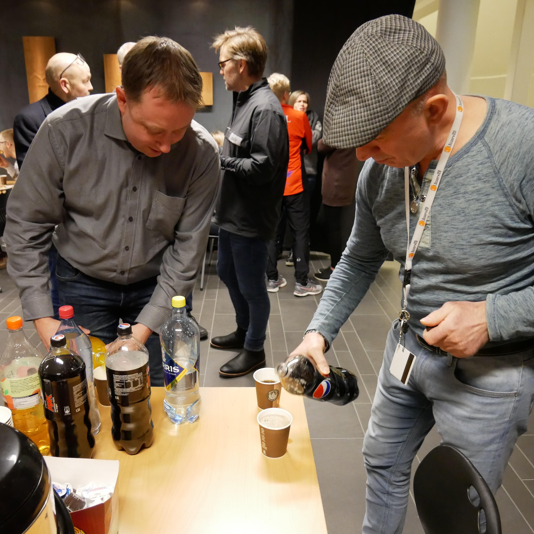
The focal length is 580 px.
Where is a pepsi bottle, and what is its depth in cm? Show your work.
Pixel: (317, 382)
Edges: (276, 370), (359, 392)
Size in pixels = √((359 - 276)² + (392 - 370)²) = 86 px
Real size ≈ 19.6 cm
Distance = focal length × real size / size in pixels = 580 × 19.6 / 86 = 132.2 cm
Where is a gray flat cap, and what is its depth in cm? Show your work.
Pixel: (378, 79)
Edges: (326, 143), (421, 25)
Size in pixels = √((421 - 326)² + (143 - 25)²) = 151 px
Real size ≈ 28.0 cm
Distance = focal length × real size / size in pixels = 580 × 28.0 / 151 = 107.5 cm
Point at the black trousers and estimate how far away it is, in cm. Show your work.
Pixel: (300, 234)
Edges: (296, 281), (297, 193)
Size in pixels = √((297 - 296)² + (281 - 193)²) = 88 px
Real size ≈ 65.1 cm
Distance = focal length × real size / size in pixels = 580 × 65.1 / 88 = 429.1 cm
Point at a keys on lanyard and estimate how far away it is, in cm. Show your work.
Pixel: (413, 244)
Edges: (394, 376), (456, 94)
Size in pixels = √((456 - 394)² + (376 - 94)²) = 289 px
Real size ≈ 63.6 cm
Distance = focal length × real size / size in pixels = 580 × 63.6 / 289 = 127.6 cm
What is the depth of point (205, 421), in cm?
137.9
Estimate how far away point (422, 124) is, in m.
1.114
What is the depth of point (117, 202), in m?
1.624
